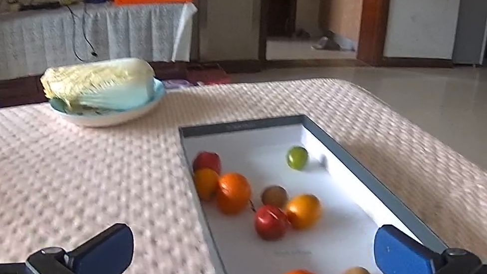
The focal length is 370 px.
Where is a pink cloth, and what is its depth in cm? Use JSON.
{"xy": [5, 187], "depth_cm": 38.2}
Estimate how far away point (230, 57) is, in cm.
236.2
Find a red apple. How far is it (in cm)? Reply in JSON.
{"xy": [270, 221], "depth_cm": 32.0}
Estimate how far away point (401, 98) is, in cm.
222.6
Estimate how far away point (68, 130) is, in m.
0.531
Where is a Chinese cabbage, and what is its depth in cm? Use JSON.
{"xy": [101, 88], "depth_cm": 55.0}
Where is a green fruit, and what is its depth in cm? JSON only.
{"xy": [297, 156], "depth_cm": 43.7}
